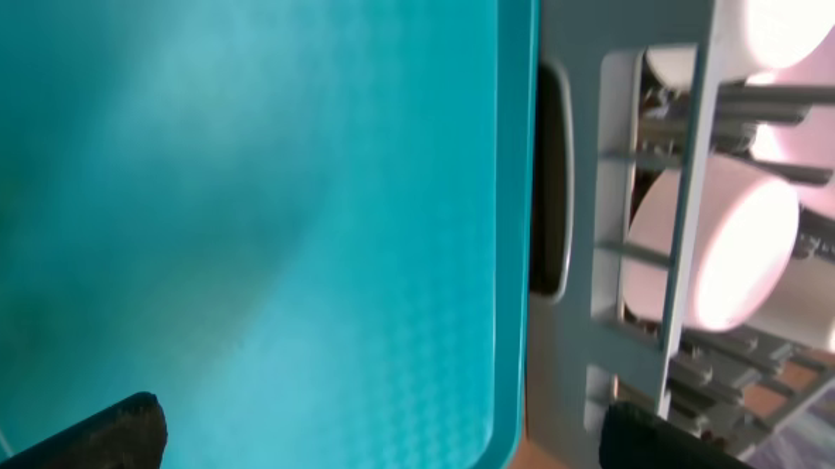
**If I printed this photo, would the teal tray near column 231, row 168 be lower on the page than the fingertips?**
no

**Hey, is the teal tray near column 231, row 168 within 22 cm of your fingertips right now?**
yes

